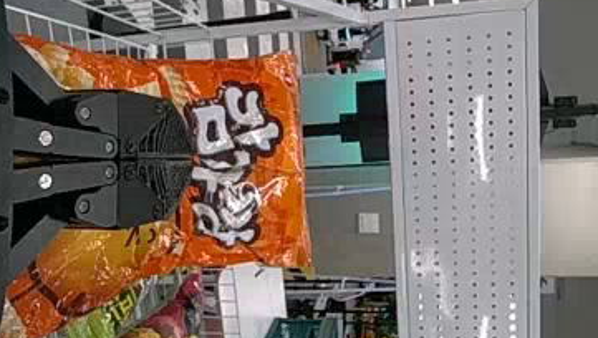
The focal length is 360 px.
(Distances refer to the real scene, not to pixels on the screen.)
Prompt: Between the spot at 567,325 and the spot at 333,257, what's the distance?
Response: ~2.00 m

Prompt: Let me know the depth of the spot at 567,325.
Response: ~2.68 m

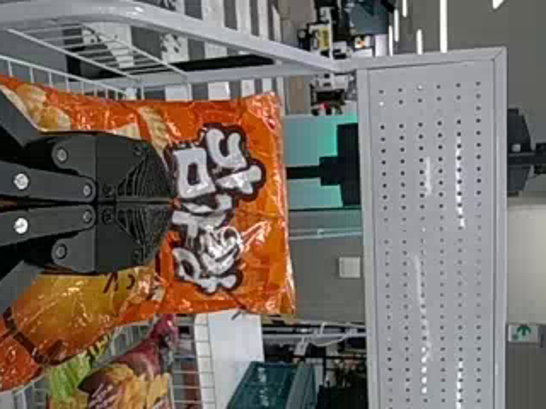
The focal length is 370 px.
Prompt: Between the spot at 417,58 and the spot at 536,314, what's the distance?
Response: ~2.14 m

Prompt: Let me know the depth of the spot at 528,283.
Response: ~1.95 m

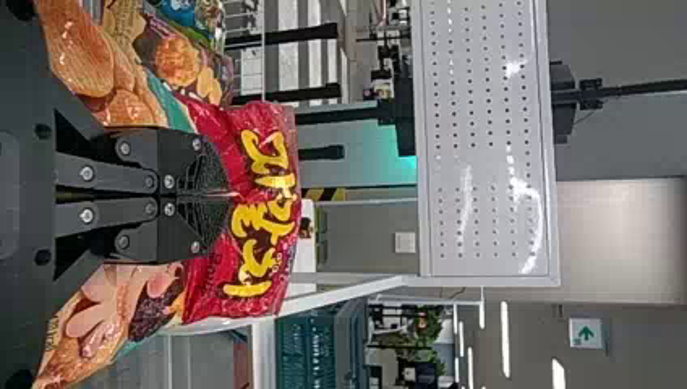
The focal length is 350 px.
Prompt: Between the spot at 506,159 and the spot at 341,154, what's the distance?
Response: ~1.26 m

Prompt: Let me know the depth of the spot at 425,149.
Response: ~0.53 m

